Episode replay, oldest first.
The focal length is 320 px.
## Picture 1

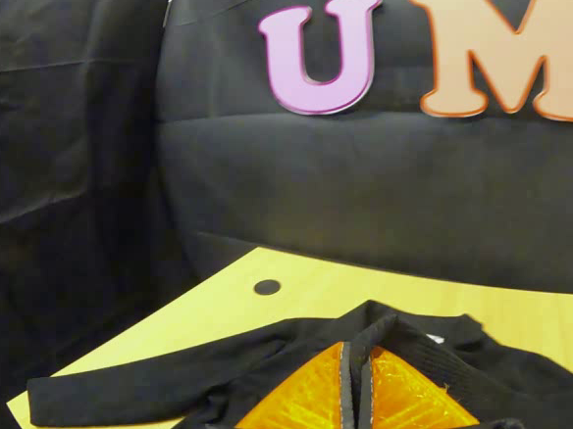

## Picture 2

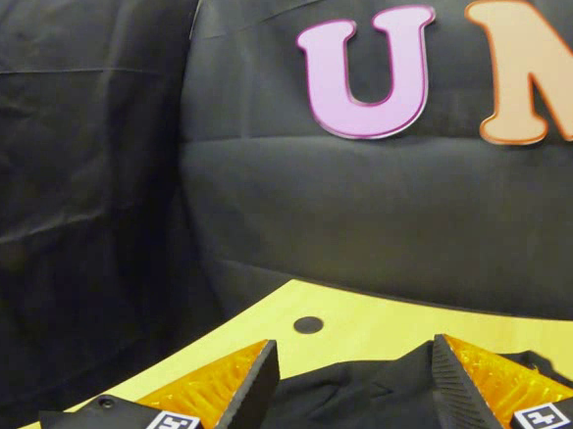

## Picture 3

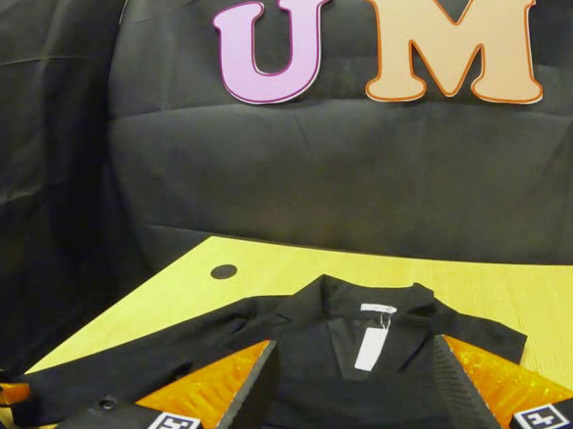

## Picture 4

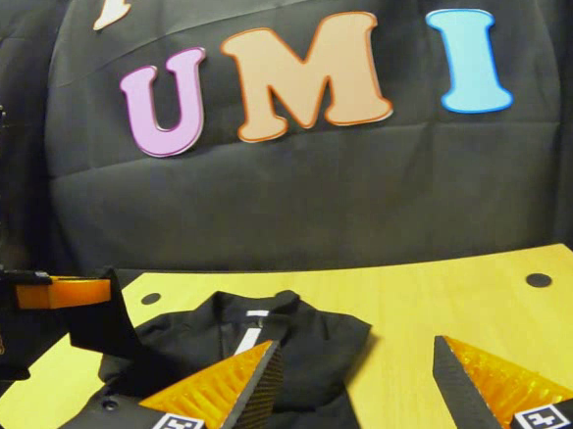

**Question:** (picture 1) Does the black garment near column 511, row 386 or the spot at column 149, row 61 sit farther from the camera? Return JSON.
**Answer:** {"result": "spot at column 149, row 61"}

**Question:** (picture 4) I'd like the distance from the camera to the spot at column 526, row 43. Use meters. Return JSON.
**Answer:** {"result_m": 0.509}

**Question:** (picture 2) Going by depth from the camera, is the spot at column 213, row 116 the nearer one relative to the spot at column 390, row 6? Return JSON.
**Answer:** {"result": false}

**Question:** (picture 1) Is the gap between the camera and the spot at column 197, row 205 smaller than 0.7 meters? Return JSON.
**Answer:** {"result": false}

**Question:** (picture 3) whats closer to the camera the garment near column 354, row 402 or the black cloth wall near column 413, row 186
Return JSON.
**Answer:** {"result": "garment"}

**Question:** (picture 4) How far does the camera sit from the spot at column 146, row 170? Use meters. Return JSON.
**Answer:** {"result_m": 0.860}

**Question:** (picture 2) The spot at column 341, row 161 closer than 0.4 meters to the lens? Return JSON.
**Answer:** {"result": false}

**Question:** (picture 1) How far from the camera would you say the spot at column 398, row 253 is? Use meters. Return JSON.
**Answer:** {"result_m": 0.662}

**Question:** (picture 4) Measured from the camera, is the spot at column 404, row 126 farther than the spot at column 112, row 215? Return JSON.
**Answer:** {"result": false}

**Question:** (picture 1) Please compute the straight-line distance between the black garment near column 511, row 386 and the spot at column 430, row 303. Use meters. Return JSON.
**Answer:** {"result_m": 0.252}

